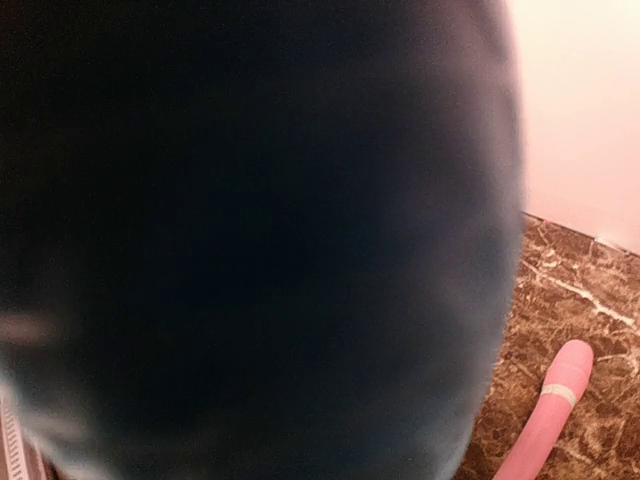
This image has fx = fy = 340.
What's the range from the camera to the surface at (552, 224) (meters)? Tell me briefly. Along the camera's viewing axis, the surface at (552, 224) is 0.457 m out.
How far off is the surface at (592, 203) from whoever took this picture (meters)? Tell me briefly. Looking through the camera, the surface at (592, 203) is about 0.411 m away.
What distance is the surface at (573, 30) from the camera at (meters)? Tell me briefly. From where the picture was taken, the surface at (573, 30) is about 0.308 m away.
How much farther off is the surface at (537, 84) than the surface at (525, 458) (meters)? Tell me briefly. The surface at (537, 84) is farther from the camera than the surface at (525, 458) by 0.197 m.
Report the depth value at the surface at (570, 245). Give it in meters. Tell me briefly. The z-distance from the camera to the surface at (570, 245) is 0.411 m.
